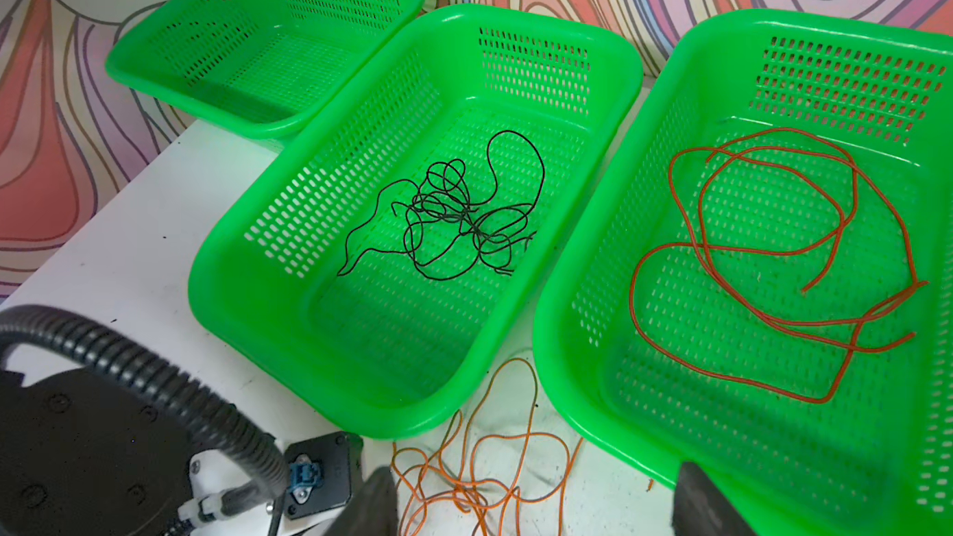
For the fingers to line up with the perforated basket at pixel (921, 486), the hand should shift 9.2 inches to the right.
Projected onto the approach axis, the distance from the fingertips to the perforated basket at pixel (921, 486) comes to 4.4 inches.
